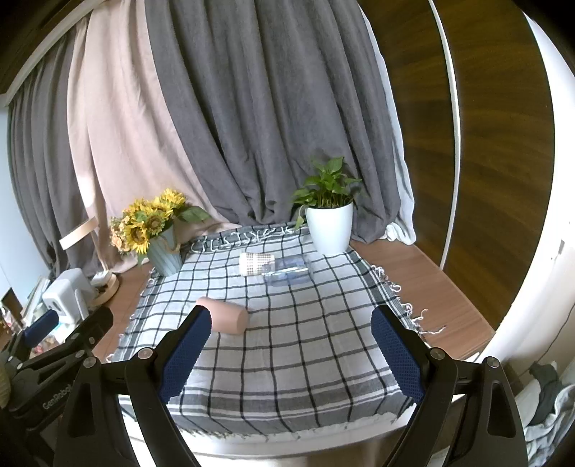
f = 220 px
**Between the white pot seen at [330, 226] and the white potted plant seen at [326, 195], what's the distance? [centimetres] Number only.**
8.6

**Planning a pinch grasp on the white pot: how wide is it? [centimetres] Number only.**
11.8

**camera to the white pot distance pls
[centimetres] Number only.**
58.5

